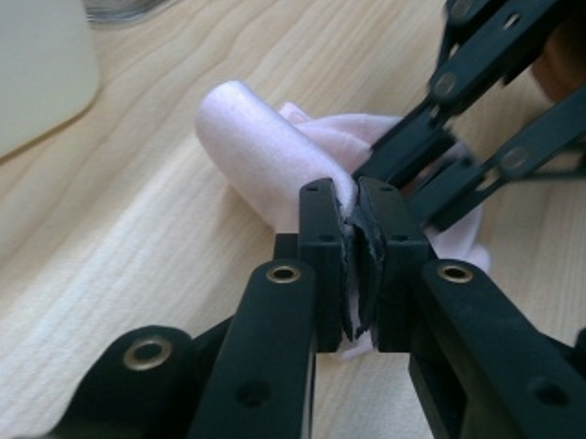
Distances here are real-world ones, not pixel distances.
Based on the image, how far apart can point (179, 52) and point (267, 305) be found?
168 mm

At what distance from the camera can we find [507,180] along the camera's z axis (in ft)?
0.349

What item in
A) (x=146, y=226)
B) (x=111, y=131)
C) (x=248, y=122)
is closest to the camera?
(x=248, y=122)

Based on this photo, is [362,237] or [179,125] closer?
[362,237]

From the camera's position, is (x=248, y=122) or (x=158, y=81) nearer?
(x=248, y=122)

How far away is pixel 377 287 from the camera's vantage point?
0.255ft

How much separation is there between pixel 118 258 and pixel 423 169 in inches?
4.03

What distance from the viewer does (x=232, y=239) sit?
5.63 inches

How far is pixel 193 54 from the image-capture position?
194 mm

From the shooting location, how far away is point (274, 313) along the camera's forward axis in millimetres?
60

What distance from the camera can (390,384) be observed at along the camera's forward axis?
12.3 cm

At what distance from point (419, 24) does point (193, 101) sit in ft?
0.497

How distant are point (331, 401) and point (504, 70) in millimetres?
112

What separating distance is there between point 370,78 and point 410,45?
0.147 feet

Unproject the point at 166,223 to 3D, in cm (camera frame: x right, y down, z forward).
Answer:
(-4.4, 0.1, 14.3)

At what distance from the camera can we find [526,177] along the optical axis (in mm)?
105

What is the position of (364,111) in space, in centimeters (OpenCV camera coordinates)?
(3.5, -5.2, 18.9)

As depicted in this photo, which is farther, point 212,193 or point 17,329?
point 212,193

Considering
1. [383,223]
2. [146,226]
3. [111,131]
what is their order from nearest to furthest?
[383,223] < [146,226] < [111,131]

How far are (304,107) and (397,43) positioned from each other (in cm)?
8.3

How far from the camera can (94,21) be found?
0.195m

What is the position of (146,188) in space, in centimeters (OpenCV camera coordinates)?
(-5.4, -1.2, 15.0)

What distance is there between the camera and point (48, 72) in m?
0.139
